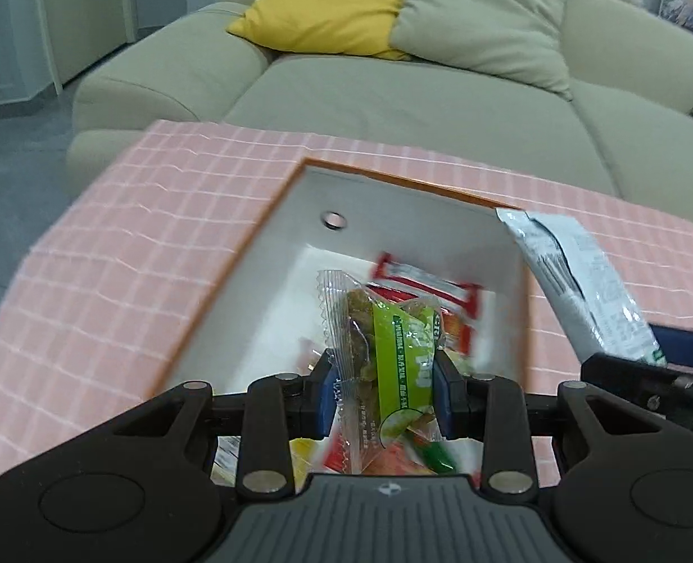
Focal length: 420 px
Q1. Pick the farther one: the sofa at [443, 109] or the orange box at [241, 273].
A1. sofa

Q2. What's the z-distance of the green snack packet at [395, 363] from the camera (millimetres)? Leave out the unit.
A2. 136

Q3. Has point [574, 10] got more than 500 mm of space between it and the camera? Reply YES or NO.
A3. YES

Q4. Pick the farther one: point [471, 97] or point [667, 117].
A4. point [667, 117]

